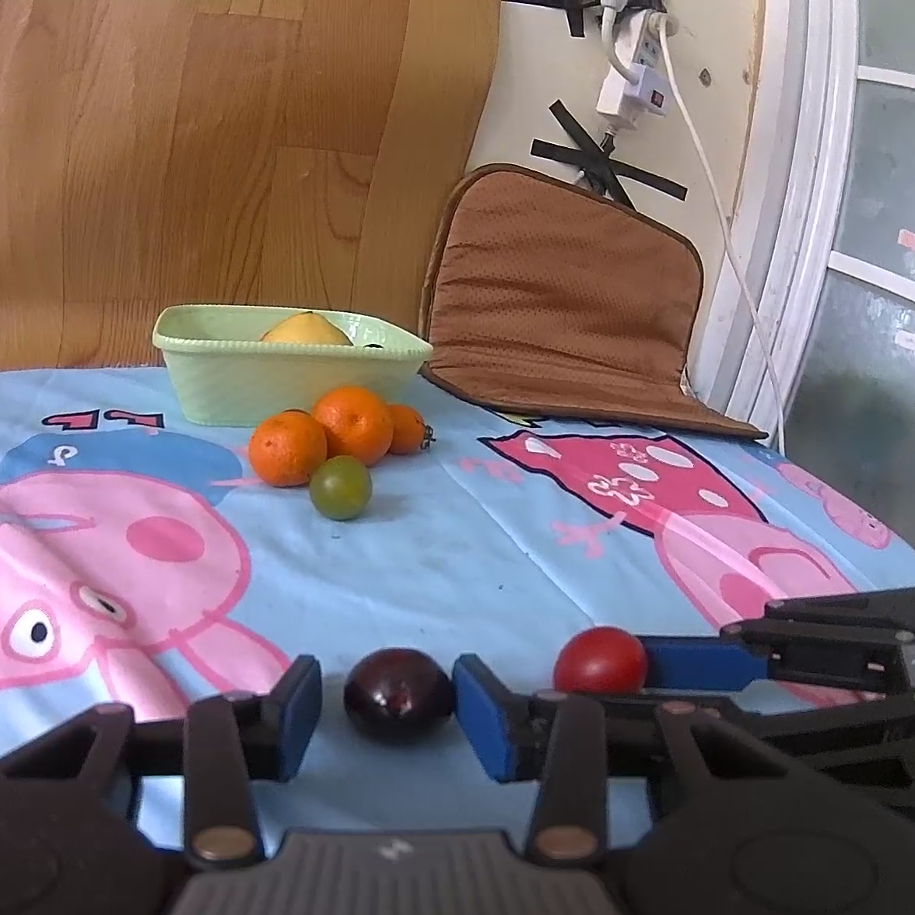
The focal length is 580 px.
The width across the round green fruit at <343, 482> works out to 2.7 cm.
Between the reddish fruit at <607, 661> and the light green square bowl, the one more in the foreground is the reddish fruit.
The distance from the camera to the round green fruit at <343, 482> comes out to 23.9 cm.
Going straight from the reddish fruit at <607, 661> to the light green square bowl at <226, 377> covers 24.4 cm.
